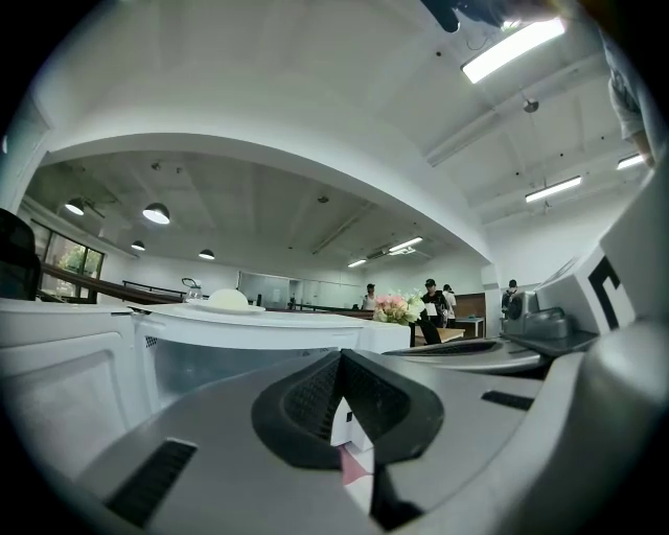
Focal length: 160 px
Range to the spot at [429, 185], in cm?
206.2 centimetres or so.
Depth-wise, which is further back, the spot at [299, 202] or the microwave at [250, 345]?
The spot at [299, 202] is farther.
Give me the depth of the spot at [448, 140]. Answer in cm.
That's 162.0 centimetres.
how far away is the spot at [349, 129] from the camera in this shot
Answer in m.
Approximately 1.480 metres.
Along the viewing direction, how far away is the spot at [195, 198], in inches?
Maybe 105.3 inches.
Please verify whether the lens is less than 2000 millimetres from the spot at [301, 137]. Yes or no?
Yes.
